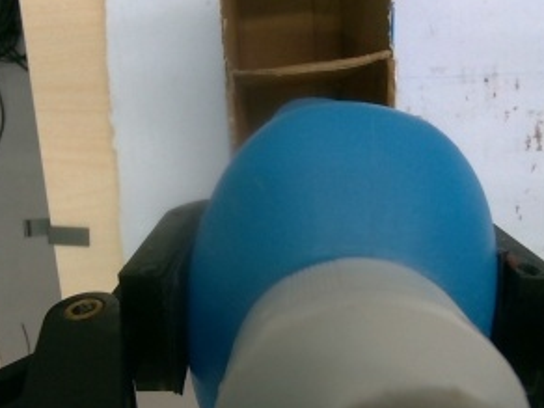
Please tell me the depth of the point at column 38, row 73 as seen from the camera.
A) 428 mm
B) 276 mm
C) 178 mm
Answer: A)
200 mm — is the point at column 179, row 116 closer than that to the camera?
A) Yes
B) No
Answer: B)
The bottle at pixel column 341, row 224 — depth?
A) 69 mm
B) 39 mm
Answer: A)
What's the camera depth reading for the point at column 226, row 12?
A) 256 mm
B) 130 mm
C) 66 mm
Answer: A)
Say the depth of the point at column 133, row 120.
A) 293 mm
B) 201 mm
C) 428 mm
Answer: C)
